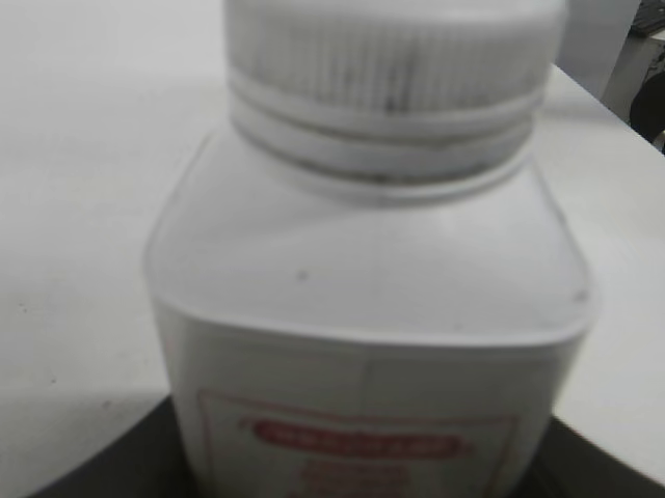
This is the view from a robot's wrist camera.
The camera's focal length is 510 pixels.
- Would you say the point at [608, 409] sits under 30 cm away from the camera?
- Yes
- In this photo, does the point at [141, 177] lie less than 50 cm from the point the shot was taken from?
- Yes
- So how far away from us is the point at [630, 315] in this picture?
- 19.8 cm
- How far into the scene is the point at [65, 128], counting from the camera?
- 26.9 cm
